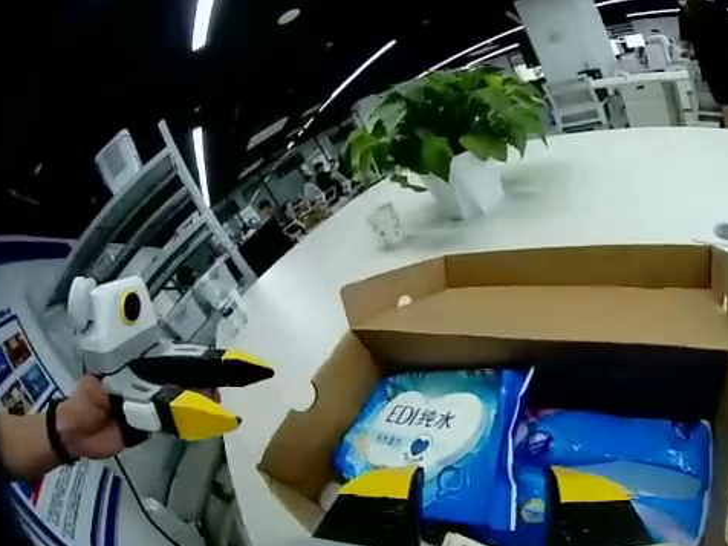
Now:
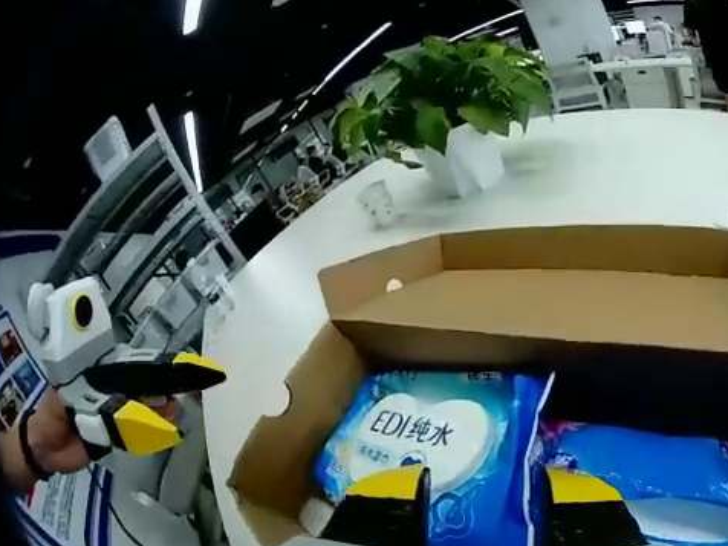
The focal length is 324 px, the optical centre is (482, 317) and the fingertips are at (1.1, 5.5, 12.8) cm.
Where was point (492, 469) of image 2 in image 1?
[485, 445]
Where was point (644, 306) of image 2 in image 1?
[612, 314]
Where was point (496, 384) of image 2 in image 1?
[489, 379]
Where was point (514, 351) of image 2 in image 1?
[506, 351]
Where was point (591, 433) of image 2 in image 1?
[566, 417]
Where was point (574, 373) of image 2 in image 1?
[550, 367]
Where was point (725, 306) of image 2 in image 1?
[689, 311]
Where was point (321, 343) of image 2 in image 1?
[343, 349]
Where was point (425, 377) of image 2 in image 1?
[432, 376]
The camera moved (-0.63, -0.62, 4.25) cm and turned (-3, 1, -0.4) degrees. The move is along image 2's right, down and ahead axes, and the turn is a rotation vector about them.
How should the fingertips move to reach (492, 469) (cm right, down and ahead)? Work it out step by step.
Match in image 1: (485, 445)
Lens distortion: too large to triangulate
Depth by eye ≈ 13.8 cm
Right of the camera ≈ 0.5 cm
Down from the camera ≈ 7.0 cm
Offset = (right, down, depth) - fingertips = (0.5, 7.0, 13.8) - (1.1, 5.5, 12.8) = (-0.6, 1.5, 1.0) cm
Between the fingers? maybe
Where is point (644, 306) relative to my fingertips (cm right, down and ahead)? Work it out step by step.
Match in image 1: (612, 314)
Lens distortion: too large to triangulate
Depth by eye ≈ 16.3 cm
Right of the camera ≈ 9.0 cm
Down from the camera ≈ -0.6 cm
Offset = (right, down, depth) - fingertips = (9.0, -0.6, 16.3) - (1.1, 5.5, 12.8) = (7.9, -6.1, 3.5) cm
Between the fingers? no
